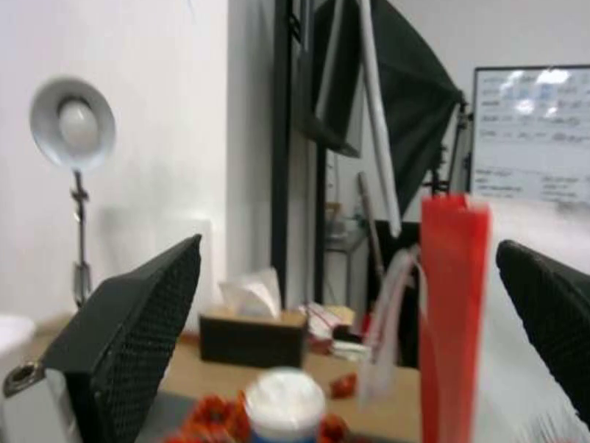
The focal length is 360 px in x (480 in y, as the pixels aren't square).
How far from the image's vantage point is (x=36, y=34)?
1.001m

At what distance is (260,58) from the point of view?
1009 millimetres

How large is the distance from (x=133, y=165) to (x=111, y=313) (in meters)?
0.944

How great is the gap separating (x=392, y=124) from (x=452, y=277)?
115.2 cm

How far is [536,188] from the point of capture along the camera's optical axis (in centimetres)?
220.4

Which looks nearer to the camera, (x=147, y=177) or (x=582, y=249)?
(x=582, y=249)

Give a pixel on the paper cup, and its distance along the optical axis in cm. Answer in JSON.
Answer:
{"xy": [285, 426], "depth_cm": 37.4}

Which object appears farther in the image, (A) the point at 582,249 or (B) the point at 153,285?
(A) the point at 582,249

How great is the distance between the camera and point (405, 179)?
1.281 metres

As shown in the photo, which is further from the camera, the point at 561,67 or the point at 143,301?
the point at 561,67

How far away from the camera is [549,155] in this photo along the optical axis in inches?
85.60

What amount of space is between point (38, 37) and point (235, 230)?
664 mm

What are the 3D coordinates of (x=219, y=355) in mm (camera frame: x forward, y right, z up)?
(770, -161, -216)

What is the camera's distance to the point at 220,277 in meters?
0.886

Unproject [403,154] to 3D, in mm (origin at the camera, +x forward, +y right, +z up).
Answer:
(1285, 397, 181)

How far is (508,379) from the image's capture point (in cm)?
17.3

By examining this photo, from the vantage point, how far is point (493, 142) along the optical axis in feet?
7.368

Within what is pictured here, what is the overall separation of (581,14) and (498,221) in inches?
108.26
